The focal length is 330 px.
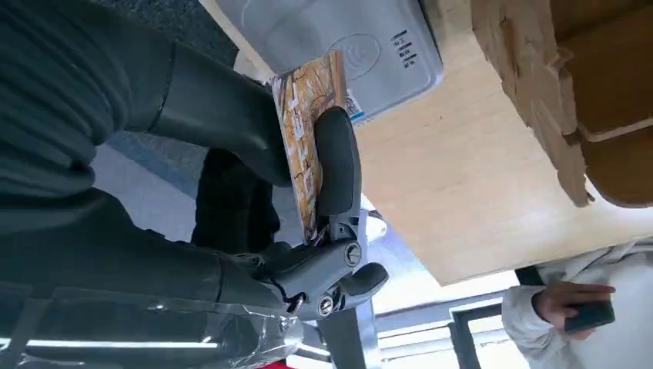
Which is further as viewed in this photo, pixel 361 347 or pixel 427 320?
pixel 427 320

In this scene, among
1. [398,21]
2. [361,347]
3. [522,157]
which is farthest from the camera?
[361,347]

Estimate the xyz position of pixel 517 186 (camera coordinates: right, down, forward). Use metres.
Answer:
(0.201, -0.001, 0.349)

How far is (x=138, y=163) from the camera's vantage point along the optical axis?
130.4 cm

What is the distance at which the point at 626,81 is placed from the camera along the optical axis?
11.3 centimetres

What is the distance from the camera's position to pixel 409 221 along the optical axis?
1.289ft

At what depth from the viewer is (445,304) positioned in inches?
119.79

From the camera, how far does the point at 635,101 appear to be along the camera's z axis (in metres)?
0.108

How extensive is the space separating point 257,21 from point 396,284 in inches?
102.21

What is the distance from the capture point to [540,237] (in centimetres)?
45.4

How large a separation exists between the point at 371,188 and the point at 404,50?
0.169 metres

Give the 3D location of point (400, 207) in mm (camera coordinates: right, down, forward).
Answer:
(81, 23, 366)

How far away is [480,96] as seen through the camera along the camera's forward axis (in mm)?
249

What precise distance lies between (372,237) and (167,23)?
4.657 feet

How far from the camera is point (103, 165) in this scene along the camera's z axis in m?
1.302

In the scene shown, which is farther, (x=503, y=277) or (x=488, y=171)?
(x=503, y=277)

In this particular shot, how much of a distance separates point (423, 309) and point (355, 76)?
323.7 cm
